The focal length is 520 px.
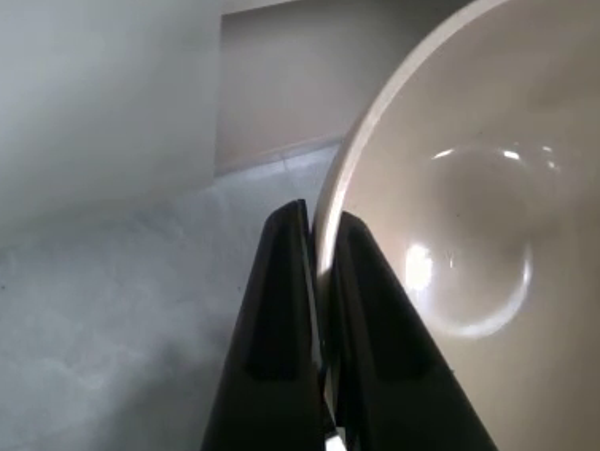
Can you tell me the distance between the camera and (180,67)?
14.05 inches

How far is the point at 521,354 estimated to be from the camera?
0.595 feet

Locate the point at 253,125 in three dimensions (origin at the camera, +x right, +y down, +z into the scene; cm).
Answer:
(-5.8, -12.3, 64.9)

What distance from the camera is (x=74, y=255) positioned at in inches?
25.88

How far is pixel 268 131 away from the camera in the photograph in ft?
2.14

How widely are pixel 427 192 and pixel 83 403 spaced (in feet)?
1.91

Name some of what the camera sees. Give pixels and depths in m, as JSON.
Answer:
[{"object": "bowl", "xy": [567, 193], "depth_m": 0.180}]

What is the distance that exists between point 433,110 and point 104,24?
20.9 cm

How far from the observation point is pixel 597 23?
139mm

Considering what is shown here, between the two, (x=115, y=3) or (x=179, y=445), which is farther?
(x=179, y=445)

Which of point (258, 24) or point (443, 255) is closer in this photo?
point (443, 255)

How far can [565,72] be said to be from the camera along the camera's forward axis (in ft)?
0.52

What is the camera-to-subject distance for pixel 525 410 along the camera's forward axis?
175mm

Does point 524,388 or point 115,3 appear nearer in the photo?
point 524,388

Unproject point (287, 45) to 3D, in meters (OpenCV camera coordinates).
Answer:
(-0.018, -0.232, 0.683)

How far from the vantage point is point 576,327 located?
180mm

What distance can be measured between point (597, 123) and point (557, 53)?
0.03m

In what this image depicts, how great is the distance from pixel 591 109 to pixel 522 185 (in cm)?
3.0
